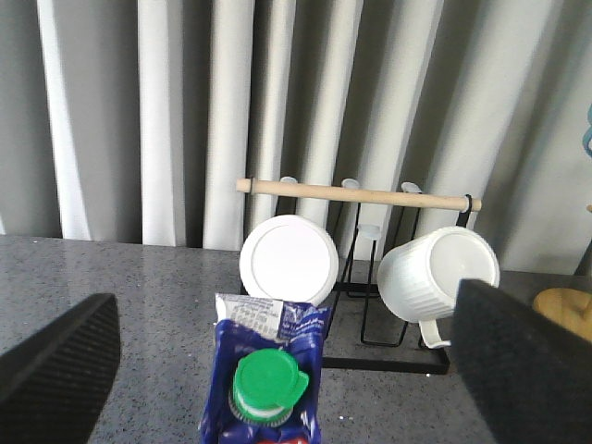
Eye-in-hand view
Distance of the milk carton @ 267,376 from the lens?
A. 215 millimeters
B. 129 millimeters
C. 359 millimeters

A

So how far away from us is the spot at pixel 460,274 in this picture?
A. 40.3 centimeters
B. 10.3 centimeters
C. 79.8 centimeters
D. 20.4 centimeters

A

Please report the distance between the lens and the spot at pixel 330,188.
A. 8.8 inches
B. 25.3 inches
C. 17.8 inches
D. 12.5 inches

C

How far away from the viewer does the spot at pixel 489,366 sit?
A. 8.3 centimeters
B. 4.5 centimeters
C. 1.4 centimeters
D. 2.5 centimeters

A

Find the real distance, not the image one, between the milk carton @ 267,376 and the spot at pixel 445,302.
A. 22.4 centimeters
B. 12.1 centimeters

A

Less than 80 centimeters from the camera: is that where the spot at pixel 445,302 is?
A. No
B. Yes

B

